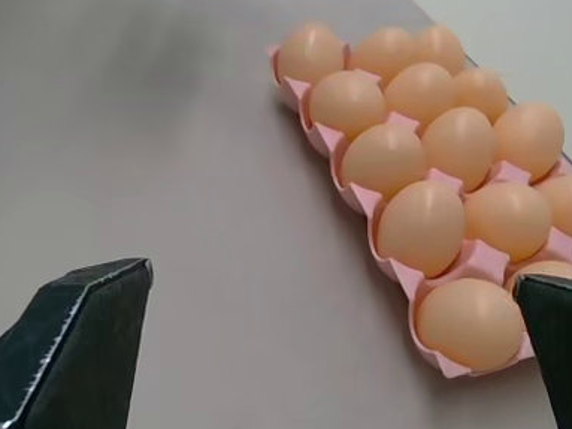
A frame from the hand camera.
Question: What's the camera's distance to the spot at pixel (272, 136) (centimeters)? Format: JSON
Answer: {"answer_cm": 34.6}

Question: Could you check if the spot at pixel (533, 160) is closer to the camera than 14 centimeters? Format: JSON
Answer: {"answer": false}

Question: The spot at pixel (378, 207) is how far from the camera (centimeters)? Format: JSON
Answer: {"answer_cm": 27.2}

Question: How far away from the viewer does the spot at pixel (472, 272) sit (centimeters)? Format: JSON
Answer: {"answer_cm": 25.8}

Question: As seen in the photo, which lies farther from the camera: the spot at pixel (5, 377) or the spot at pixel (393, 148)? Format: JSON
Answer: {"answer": "spot at pixel (393, 148)"}

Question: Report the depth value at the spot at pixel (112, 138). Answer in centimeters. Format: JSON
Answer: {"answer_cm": 32.0}

